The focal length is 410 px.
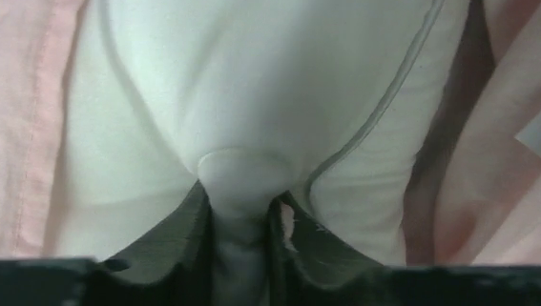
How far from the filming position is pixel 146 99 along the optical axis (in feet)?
0.44

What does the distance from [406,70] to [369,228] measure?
0.175 ft

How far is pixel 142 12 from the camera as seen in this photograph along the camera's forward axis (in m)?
0.13

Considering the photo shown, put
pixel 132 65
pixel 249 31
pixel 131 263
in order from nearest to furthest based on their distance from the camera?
pixel 131 263 < pixel 249 31 < pixel 132 65

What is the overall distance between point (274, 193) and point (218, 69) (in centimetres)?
3.9

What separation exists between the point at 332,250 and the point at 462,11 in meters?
0.10

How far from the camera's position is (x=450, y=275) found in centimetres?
3.5

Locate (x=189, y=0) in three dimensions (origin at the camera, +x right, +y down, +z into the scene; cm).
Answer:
(-2.4, -4.5, 11.9)

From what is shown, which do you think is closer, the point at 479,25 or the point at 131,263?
the point at 131,263

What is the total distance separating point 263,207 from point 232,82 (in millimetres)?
36

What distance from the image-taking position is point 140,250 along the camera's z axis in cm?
8.2

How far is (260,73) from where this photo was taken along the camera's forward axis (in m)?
0.11

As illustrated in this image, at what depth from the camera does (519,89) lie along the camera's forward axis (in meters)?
0.13

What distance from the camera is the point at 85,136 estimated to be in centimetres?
14.8

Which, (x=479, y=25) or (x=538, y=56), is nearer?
(x=538, y=56)

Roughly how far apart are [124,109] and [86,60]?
0.03 m

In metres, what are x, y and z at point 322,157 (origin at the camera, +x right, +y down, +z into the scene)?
(0.016, 0.001, 0.129)

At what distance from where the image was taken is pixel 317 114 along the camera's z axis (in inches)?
4.75

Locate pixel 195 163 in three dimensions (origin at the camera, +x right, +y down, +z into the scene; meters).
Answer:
(-0.023, 0.003, 0.123)

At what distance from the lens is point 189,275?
0.213 ft

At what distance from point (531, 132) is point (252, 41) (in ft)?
0.28

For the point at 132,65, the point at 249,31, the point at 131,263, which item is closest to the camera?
the point at 131,263
